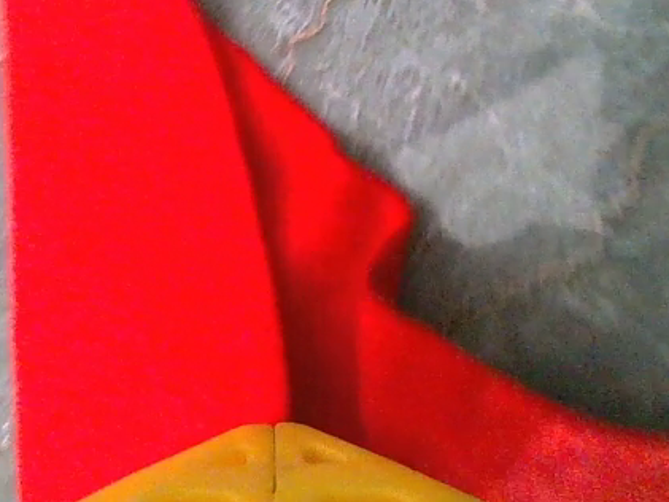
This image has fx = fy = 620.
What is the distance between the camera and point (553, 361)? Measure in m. That's 0.088 metres.
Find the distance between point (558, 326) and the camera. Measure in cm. About 8.7 centimetres.
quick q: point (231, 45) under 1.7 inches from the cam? No.
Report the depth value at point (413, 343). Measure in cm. Looks like 9.2 centimetres.
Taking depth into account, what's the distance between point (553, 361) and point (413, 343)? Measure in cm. roughly 1.9 centimetres
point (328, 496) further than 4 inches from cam No.
